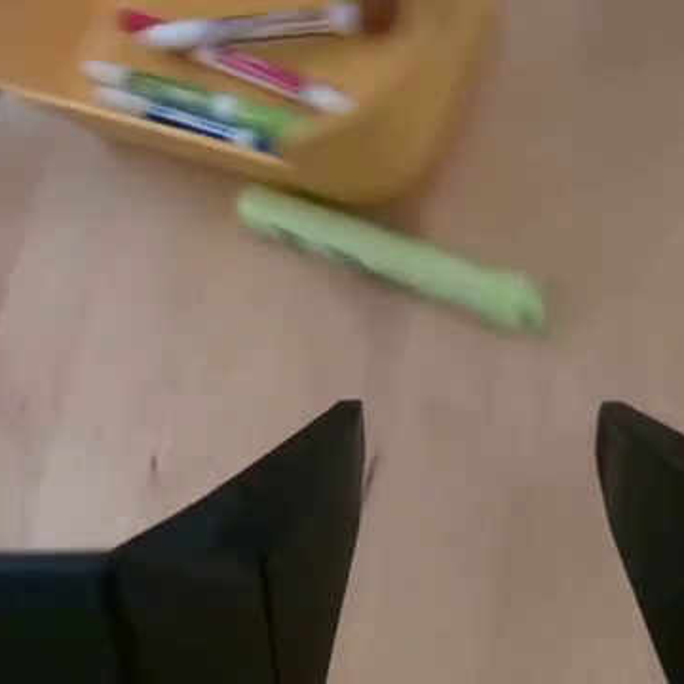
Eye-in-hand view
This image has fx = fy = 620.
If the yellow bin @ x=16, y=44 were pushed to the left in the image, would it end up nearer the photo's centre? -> no
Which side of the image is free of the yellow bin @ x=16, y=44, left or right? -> right
